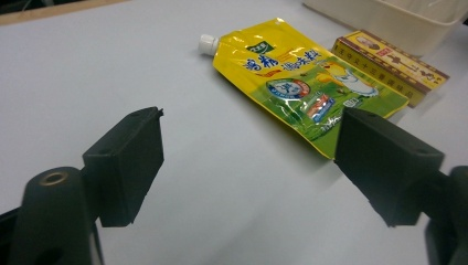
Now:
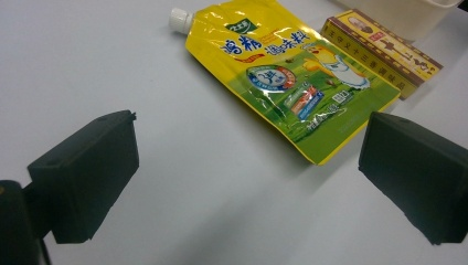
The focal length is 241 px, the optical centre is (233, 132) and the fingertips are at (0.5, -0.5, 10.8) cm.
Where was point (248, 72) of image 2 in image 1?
[268, 85]
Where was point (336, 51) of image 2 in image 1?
[346, 66]
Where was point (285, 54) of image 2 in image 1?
[299, 69]
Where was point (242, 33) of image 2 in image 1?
[261, 53]
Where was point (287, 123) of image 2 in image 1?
[303, 125]
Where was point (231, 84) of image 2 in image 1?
[253, 94]
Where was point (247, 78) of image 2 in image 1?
[267, 89]
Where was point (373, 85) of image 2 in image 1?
[382, 94]
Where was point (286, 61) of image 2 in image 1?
[301, 75]
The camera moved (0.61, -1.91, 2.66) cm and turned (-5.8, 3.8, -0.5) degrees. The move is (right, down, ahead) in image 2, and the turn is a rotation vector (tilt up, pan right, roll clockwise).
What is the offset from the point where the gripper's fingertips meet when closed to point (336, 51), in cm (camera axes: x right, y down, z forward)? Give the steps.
Same point in image 1: (346, 66)
Lens distortion: small
Corrected for the turn = (346, 66) rotated by (5.8, -3.8, 0.5) degrees = (331, 42)
Disparity in y = 42 - 51 = -9 px, too small to triangulate
Depth by eye ≈ 25.2 cm
Right of the camera = (x - centre x) · depth / focal length = (336 - 233) · 25.2 / 241 = 10.8 cm
Down from the camera = (y - centre y) · depth / focal length = (51 - 132) · 25.2 / 241 = -8.5 cm
From the fingertips = (right, down, depth) - fingertips = (10.8, -8.5, 25.2) - (0.5, -0.5, 10.8) = (10.3, -8.0, 14.4) cm
Between the fingers? no
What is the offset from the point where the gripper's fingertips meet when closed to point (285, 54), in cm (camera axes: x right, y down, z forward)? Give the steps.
Same point in image 1: (299, 69)
Lens distortion: small
Corrected for the turn = (299, 69) rotated by (5.8, -3.8, 0.5) degrees = (285, 44)
Disparity in y = 44 - 54 = -10 px
Pixels from centre = 44 - 132 = -88 px
Depth = (focal length · move down - pixels from centre · move ahead) / disparity = (241 · (-1.91) - (-88) · 2.66) / (-10) = (-460.31 - (-234.08)) / (-10) = -226.23 / (-10) = 22.6 cm
Right of the camera = (x - centre x) · depth / focal length = (285 - 233) · 22.6 / 241 = 4.9 cm
Down from the camera = (y - centre y) · depth / focal length = (54 - 132) · 22.6 / 241 = -7.3 cm
From the fingertips = (right, down, depth) - fingertips = (4.9, -7.3, 22.6) - (0.5, -0.5, 10.8) = (4.4, -6.8, 11.8) cm
Between the fingers? no
